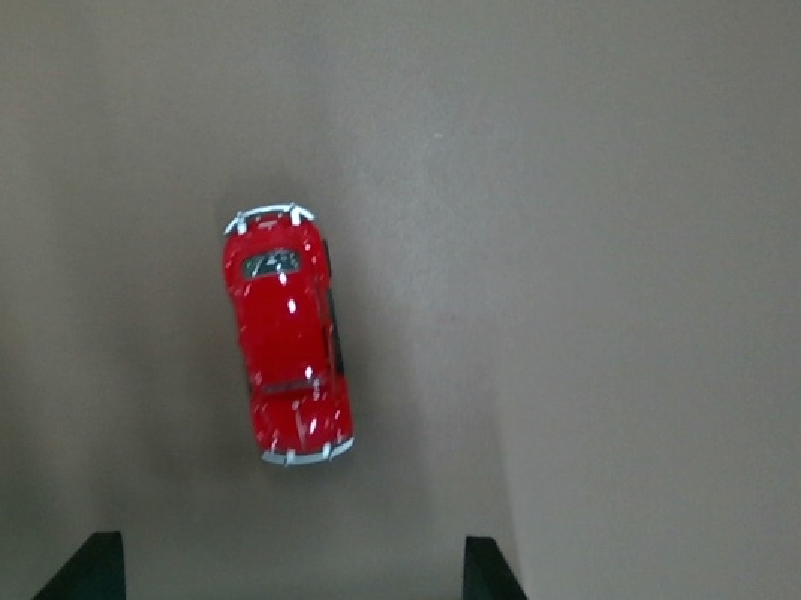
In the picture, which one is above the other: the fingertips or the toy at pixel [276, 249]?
the toy at pixel [276, 249]

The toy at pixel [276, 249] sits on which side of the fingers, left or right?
left

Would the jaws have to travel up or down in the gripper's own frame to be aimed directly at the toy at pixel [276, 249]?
up

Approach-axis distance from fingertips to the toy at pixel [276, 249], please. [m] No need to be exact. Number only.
0.08

